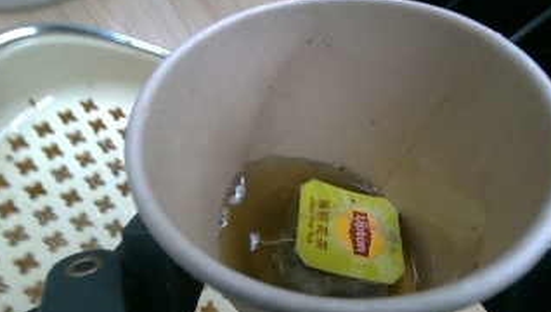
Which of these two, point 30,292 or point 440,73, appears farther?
point 30,292

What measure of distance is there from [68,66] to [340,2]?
0.134m

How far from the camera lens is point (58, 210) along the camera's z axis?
0.501 ft

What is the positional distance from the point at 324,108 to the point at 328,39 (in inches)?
0.91

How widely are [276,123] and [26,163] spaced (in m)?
0.110

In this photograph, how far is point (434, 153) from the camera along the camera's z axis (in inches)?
3.80

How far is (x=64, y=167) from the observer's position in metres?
0.161

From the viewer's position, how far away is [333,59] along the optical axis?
0.095 metres

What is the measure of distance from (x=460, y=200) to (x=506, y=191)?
1.8cm

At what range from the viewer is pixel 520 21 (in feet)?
5.404

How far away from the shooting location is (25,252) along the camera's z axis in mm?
141

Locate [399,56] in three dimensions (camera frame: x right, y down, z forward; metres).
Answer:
(0.030, -0.024, 0.090)

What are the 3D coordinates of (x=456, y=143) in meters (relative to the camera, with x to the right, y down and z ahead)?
(0.044, -0.003, 0.088)

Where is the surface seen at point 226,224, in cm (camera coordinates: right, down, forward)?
(-1.4, 1.9, 10.6)

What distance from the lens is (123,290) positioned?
63 mm

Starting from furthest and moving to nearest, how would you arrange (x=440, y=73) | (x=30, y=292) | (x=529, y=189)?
(x=30, y=292) > (x=440, y=73) > (x=529, y=189)

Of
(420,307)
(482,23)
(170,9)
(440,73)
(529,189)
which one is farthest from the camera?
(482,23)

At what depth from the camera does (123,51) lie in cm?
17.6

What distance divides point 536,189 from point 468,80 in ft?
0.100

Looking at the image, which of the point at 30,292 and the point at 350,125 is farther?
the point at 30,292

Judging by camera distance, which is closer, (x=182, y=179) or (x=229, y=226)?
(x=182, y=179)

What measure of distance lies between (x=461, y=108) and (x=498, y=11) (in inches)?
79.94

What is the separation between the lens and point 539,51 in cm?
164.6
